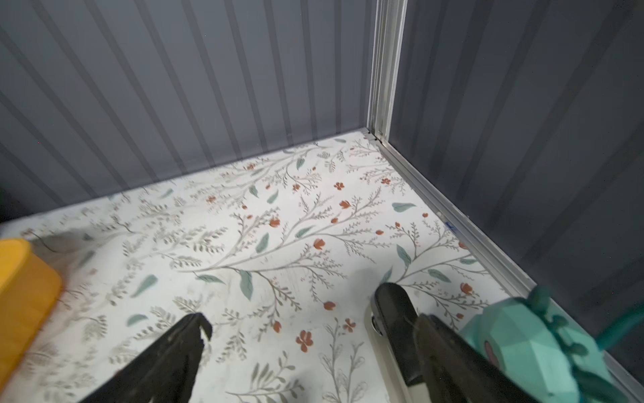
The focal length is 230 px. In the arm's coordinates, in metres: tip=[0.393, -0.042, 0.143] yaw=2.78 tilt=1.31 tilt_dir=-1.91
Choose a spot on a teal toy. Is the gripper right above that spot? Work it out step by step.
Teal toy: at (530, 345)
Where the gripper would land: (325, 399)
Gap right in the picture ≈ 0.116 m
Gap up in the picture ≈ 0.007 m
Picture right, in the arm's axes = (cos(yaw), sin(yaw)) = (cos(2.78), sin(2.78)) = (-0.935, 0.354)
Picture up, in the arm's axes = (-sin(yaw), cos(yaw)) = (-0.354, -0.935)
Move = gap right * picture right + gap up * picture up = 0.116 * (-0.935, 0.354) + 0.007 * (-0.354, -0.935) = (-0.111, 0.035) m
New position = tip + move = (0.393, -0.042) + (-0.111, 0.035) = (0.282, -0.007) m
Length of the move = sqrt((-0.111)^2 + 0.035^2) = 0.116 m
Lined up (within 0.02 m)? 0.116 >= 0.02, so no
